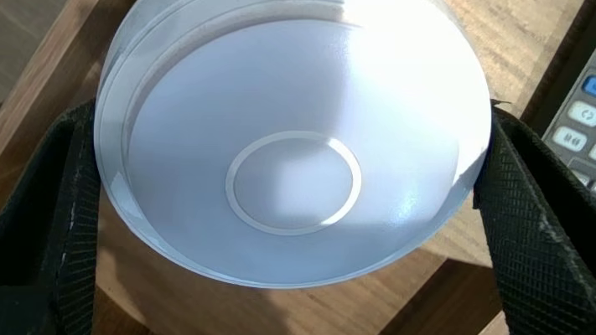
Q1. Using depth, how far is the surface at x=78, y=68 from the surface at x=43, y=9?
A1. About 55.9 centimeters

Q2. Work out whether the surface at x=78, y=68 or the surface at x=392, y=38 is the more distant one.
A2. The surface at x=78, y=68

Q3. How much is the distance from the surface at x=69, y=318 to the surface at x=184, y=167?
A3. About 3.0 centimeters

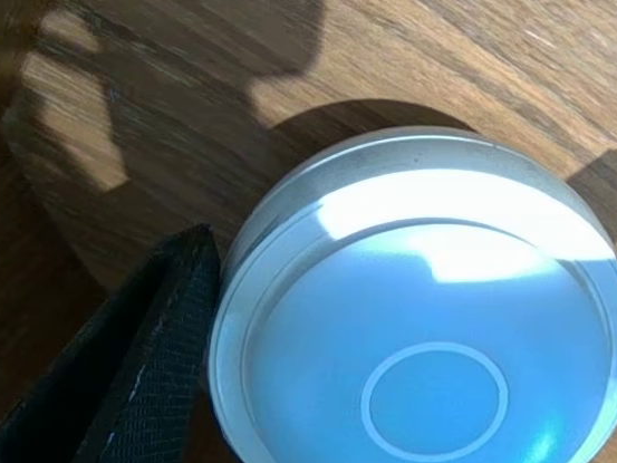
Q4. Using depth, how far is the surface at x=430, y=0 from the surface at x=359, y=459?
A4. About 9.6 centimeters

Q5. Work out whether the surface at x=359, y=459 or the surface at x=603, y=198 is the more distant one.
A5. The surface at x=603, y=198

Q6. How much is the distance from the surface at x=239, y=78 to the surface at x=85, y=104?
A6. About 3.5 centimeters

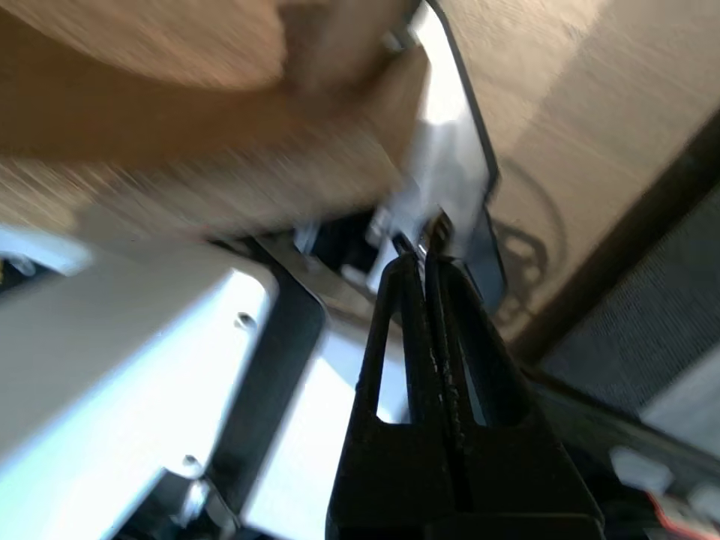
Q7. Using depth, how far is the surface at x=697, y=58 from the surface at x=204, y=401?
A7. About 70.6 centimeters

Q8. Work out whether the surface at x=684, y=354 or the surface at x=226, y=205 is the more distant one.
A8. The surface at x=684, y=354

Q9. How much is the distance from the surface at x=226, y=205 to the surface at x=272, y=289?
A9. About 14.2 centimeters

